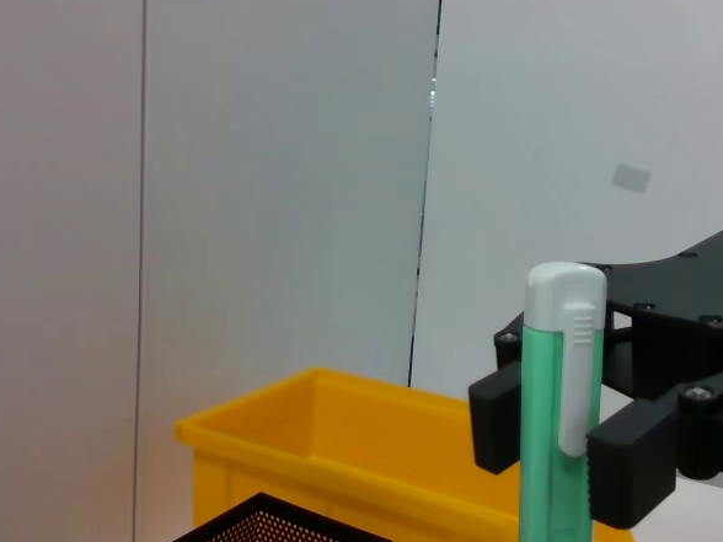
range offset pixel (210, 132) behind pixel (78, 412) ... 0.07m.
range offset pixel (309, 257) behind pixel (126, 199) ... 0.18m.
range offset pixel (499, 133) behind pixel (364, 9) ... 0.12m.
